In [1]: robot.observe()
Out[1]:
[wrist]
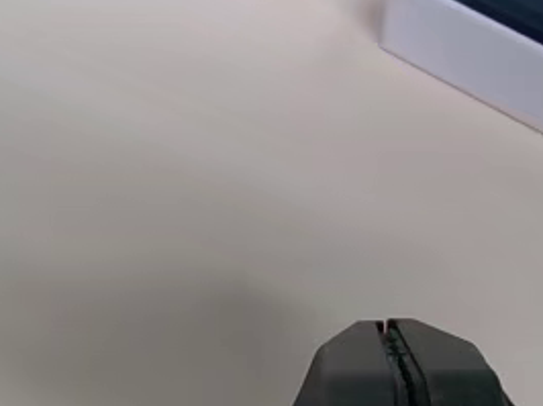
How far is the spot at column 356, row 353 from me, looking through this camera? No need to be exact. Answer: 8cm
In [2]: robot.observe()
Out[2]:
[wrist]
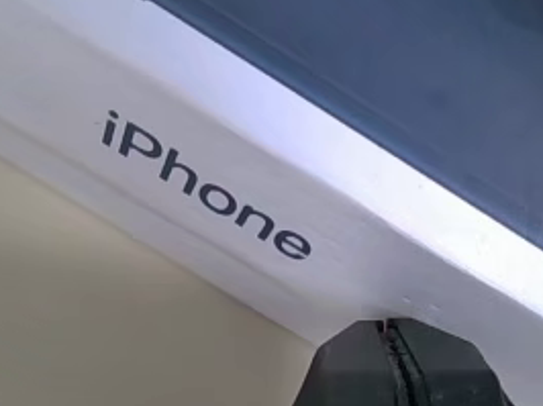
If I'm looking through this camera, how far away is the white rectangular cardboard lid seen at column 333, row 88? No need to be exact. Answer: 9cm
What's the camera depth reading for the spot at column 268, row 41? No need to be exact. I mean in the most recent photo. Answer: 9cm
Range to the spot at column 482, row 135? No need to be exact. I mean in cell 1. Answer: 17cm
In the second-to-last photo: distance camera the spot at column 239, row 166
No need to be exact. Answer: 16cm
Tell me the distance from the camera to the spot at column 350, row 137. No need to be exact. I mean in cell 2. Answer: 9cm
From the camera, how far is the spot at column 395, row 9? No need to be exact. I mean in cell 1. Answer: 18cm
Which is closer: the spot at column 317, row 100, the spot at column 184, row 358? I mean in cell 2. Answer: the spot at column 317, row 100
